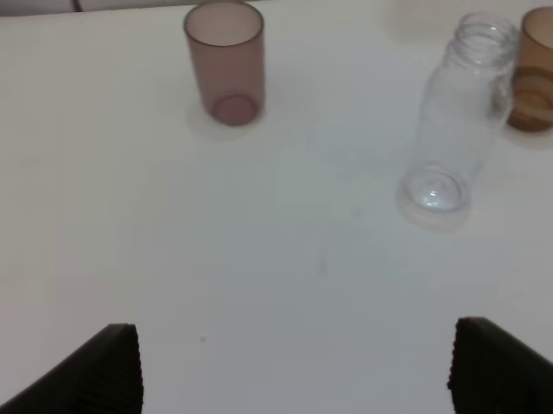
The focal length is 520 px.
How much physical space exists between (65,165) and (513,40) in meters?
0.387

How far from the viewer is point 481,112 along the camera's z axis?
379mm

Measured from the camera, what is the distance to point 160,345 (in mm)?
379

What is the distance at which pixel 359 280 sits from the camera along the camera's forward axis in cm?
41.5

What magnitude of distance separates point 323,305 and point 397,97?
0.861 feet

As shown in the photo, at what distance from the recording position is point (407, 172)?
46.7cm

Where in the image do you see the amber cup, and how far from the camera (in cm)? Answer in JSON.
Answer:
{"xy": [534, 74], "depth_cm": 47.3}

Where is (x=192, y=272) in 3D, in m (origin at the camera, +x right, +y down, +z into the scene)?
(-0.071, 0.050, 0.417)

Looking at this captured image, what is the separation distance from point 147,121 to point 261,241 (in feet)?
0.614

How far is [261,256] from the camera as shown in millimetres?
428

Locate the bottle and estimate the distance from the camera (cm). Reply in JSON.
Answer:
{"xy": [455, 111], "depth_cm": 38.6}

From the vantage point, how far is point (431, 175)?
0.452m

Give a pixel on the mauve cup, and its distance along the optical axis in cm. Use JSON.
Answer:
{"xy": [225, 61], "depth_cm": 45.6}

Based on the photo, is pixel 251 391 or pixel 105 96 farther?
pixel 105 96

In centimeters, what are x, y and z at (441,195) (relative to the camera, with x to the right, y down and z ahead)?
(14.1, -1.3, 46.4)

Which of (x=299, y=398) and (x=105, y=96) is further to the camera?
(x=105, y=96)

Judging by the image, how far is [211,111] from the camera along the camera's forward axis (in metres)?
0.517

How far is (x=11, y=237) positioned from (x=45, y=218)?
0.030 meters

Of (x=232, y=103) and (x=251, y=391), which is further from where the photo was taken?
(x=232, y=103)

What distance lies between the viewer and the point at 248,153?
501 millimetres
